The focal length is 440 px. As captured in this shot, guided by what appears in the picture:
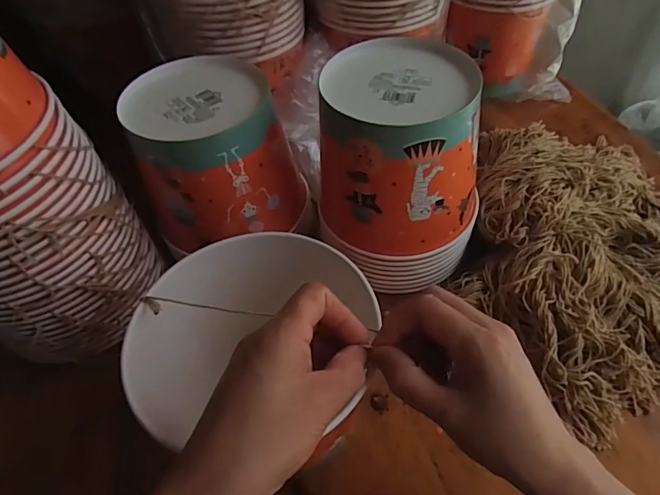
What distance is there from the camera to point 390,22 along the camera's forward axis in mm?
509

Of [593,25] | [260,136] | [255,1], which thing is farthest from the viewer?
[593,25]

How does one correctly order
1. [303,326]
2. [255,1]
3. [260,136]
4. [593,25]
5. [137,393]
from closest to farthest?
[303,326] → [137,393] → [260,136] → [255,1] → [593,25]

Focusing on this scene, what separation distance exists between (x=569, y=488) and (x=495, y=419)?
0.174 ft

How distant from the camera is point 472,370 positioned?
22.2cm

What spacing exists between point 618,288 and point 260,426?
1.127 feet

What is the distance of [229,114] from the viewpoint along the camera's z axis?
0.399 metres

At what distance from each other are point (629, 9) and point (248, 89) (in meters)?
0.992

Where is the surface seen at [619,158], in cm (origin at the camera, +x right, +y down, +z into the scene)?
(32.9, -10.0, 47.7)

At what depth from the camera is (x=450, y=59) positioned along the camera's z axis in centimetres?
37.9

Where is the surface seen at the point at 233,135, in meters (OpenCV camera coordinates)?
(-0.077, -0.091, 0.379)

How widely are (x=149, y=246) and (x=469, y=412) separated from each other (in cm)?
35.2

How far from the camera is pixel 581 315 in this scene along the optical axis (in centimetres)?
35.0

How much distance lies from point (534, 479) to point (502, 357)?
2.61 inches

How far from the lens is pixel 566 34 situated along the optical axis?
0.553 meters

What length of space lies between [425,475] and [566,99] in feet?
1.819

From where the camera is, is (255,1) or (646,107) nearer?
(255,1)

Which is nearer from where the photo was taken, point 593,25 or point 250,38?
point 250,38

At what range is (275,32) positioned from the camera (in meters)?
0.486

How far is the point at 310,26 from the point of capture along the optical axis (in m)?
0.550

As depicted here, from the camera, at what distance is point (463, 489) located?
329 millimetres

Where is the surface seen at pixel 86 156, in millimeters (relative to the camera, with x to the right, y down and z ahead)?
(-191, -71, 375)

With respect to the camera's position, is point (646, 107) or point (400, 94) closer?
point (400, 94)
